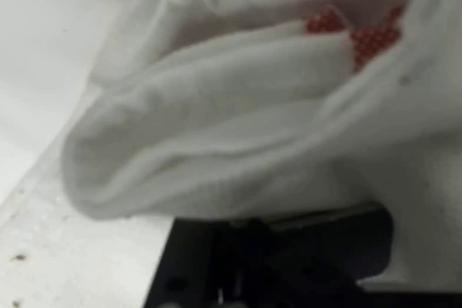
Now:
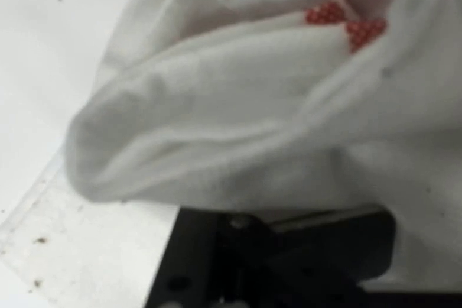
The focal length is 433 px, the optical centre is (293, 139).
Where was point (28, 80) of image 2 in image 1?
out of view
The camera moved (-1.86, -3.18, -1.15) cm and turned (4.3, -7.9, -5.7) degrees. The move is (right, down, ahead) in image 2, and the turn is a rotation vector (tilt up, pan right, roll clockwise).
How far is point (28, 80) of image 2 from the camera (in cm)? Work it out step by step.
In image 1: out of view, so can't triangulate
Estimated depth ≈ 17.2 cm
